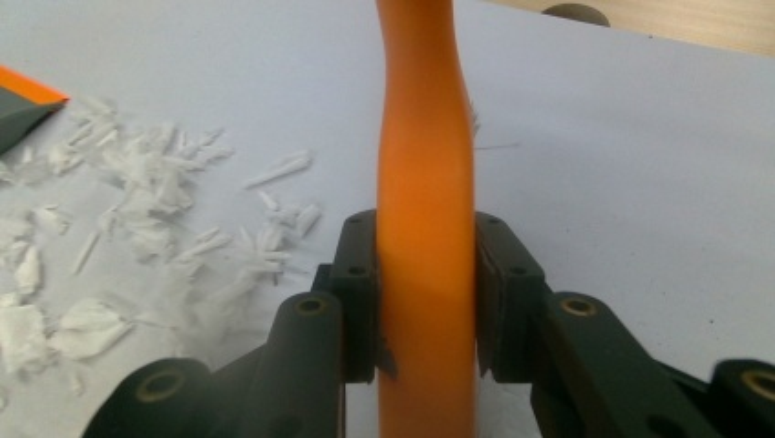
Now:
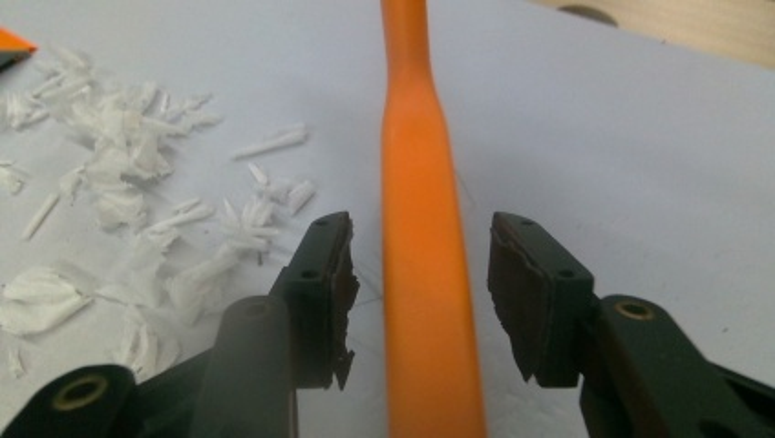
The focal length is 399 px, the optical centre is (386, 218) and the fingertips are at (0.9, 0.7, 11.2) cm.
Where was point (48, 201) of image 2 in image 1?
[90, 239]
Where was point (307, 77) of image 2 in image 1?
[309, 104]
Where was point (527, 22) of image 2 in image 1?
[515, 28]
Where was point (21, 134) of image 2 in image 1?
[62, 179]
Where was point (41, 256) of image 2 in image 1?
[88, 288]
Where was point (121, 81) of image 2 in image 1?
[143, 123]
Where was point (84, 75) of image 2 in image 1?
[111, 121]
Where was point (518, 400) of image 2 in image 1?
[513, 397]
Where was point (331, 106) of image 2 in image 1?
[332, 131]
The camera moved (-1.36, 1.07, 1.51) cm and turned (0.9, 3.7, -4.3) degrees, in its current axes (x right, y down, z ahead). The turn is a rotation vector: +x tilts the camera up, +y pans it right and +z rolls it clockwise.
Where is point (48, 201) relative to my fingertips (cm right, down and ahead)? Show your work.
Same point in image 1: (90, 239)
Lens distortion: small
With the camera's turn undone = (90, 239) rotated by (-0.9, -3.7, 4.3) degrees = (47, 222)
Disparity in y = 222 - 201 = 21 px
Pixels from centre = 222 - 218 = 4 px
Depth = (focal length * move down - pixels from centre * move ahead) / disparity = (399 * 1.07 - 4 * 1.51) / 21 = (426.93 - 6.04) / 21 = 420.89 / 21 = 20.0 cm
Right of the camera: about -17.2 cm
Down from the camera: about -0.8 cm
Offset = (right, down, depth) - fingertips = (-17.2, -0.8, 20.0) - (0.9, 0.7, 11.2) = (-18.1, -1.5, 8.8) cm
Is that point where the fingertips would close? no
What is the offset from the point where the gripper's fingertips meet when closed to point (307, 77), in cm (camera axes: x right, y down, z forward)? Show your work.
Same point in image 1: (309, 104)
Lens distortion: small
With the camera's turn undone = (309, 104) rotated by (-0.9, -3.7, 4.3) degrees = (291, 103)
Disparity in y = 103 - 77 = 26 px
Pixels from centre = 103 - 218 = -115 px
Depth = (focal length * move down - pixels from centre * move ahead) / disparity = (399 * 1.07 - (-115) * 1.51) / 26 = (426.93 - (-173.65)) / 26 = 600.58 / 26 = 23.1 cm
Right of the camera = (x - centre x) * depth / focal length = (307 - 386) * 23.1 / 399 = -4.6 cm
Down from the camera = (y - centre y) * depth / focal length = (77 - 218) * 23.1 / 399 = -8.2 cm
Offset = (right, down, depth) - fingertips = (-4.6, -8.2, 23.1) - (0.9, 0.7, 11.2) = (-5.5, -8.9, 11.9) cm
Is that point where the fingertips would close? no
